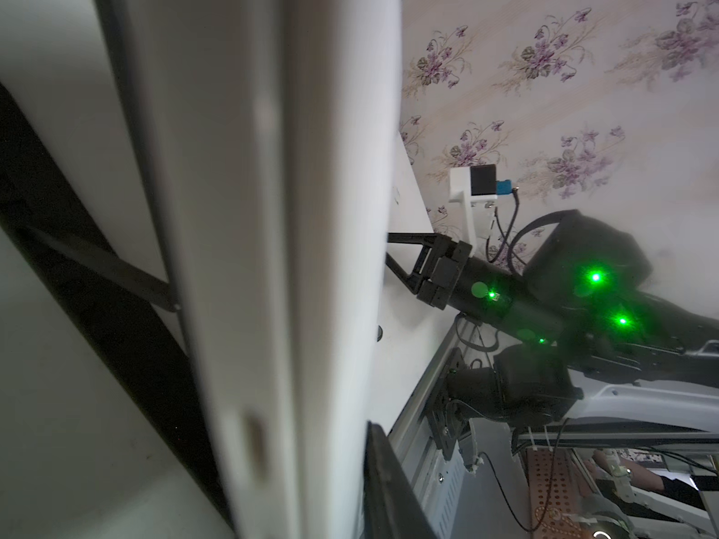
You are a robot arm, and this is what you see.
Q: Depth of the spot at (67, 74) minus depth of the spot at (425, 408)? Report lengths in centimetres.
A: -24.1 cm
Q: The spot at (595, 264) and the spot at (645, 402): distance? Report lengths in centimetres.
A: 23.1 cm
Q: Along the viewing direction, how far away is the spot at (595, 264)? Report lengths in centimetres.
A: 25.0 cm
